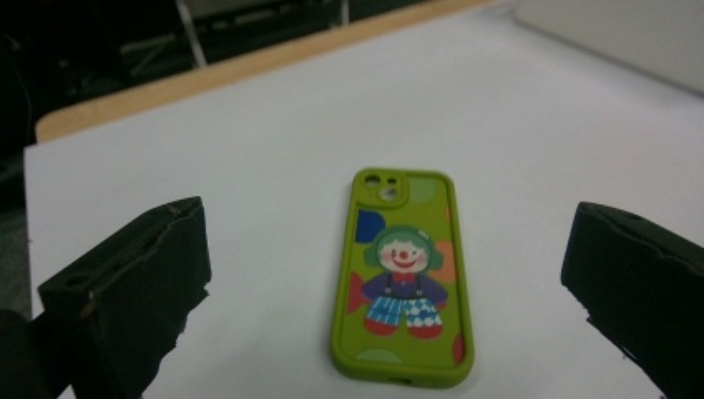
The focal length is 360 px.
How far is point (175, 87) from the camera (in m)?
0.426
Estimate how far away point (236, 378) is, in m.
0.190
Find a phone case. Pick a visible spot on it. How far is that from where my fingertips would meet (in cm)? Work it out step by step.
Where the fingertips would meet: at (382, 224), depth ≈ 11.4 cm
Phone case: at (402, 275), depth ≈ 21.6 cm
Forward = object depth - fingertip depth = 21.6 - 11.4 = 10.2 cm
Right of the fingertips ≈ 2.1 cm
Down from the fingertips ≈ 3.7 cm
Straight-line distance = √(forward² + right² + down²) = √(10.2² + 2.1² + 3.7²) = 11.1 cm
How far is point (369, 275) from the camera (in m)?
0.216
